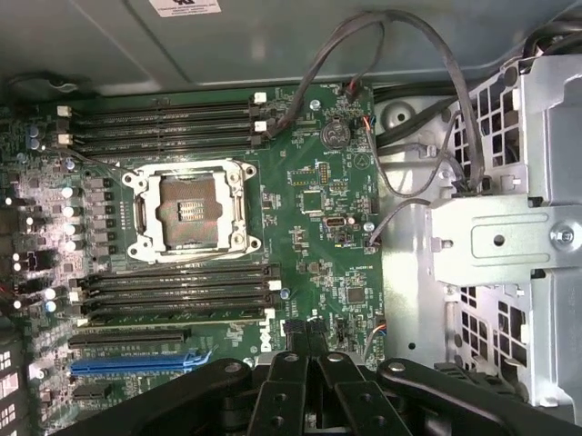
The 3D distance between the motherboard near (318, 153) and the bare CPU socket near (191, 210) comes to 0.107 m.
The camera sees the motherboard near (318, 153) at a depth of 0.274 m.
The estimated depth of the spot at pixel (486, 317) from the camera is 0.249 m.
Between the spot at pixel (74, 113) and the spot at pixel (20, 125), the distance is 0.052 m.
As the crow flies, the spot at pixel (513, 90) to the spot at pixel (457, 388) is 0.183 m.
